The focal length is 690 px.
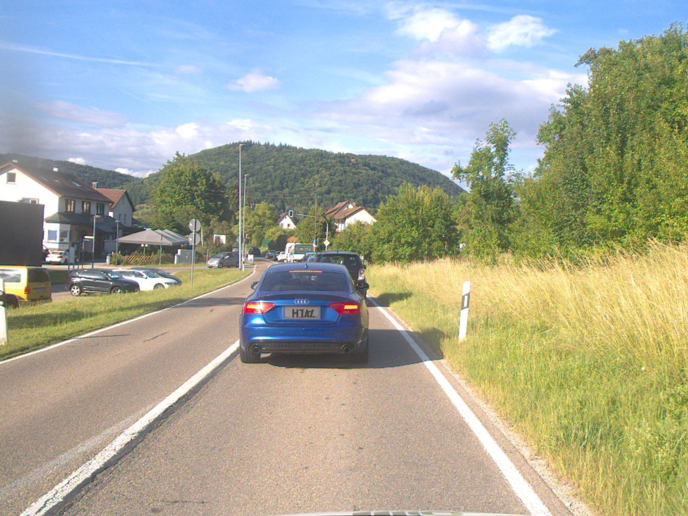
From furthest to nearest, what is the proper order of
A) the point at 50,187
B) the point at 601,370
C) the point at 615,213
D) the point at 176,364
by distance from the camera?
the point at 50,187
the point at 615,213
the point at 176,364
the point at 601,370

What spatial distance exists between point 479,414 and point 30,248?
53.4 meters

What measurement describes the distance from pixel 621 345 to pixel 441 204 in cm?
5667

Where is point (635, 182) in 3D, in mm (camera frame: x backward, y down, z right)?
(-16771, -1775, 7159)

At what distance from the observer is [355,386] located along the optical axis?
8142 millimetres

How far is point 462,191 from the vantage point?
47370 mm

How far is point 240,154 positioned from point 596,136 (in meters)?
42.9

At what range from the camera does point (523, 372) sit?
311 inches

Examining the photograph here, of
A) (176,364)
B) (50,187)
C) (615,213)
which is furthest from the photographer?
(50,187)

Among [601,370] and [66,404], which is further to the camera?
[601,370]

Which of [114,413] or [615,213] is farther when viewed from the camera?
[615,213]

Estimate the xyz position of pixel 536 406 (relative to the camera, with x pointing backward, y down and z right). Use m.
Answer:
(-6.65, 1.37, 1.86)

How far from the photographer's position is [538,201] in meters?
21.5

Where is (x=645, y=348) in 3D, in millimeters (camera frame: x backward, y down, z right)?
(-8280, 1040, 3653)

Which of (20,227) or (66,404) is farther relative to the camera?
(20,227)

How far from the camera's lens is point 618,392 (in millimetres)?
6574

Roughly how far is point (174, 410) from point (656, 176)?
43.8ft

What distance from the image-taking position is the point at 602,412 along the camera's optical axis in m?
5.77

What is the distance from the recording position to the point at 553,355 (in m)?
9.23

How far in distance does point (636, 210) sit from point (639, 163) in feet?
5.04

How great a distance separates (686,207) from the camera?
13251 mm

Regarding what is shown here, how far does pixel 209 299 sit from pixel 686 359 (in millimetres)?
18214

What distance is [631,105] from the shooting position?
18.3 metres
